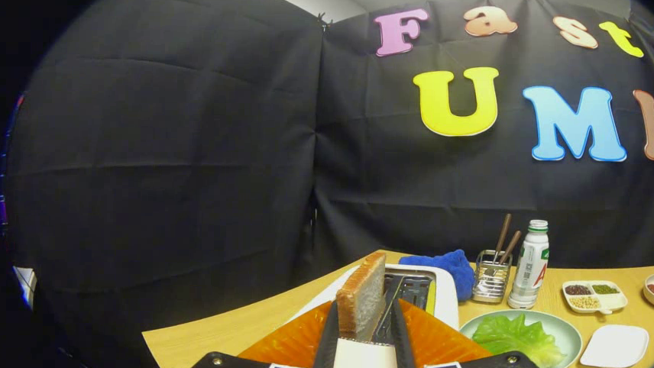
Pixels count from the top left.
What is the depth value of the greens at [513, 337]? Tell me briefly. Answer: The depth of the greens at [513, 337] is 20.8 centimeters.
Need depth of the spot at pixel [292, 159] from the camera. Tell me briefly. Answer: The spot at pixel [292, 159] sits 99.1 centimeters from the camera.
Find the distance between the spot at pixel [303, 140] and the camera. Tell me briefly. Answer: From the lens, the spot at pixel [303, 140] is about 103.7 centimeters away.
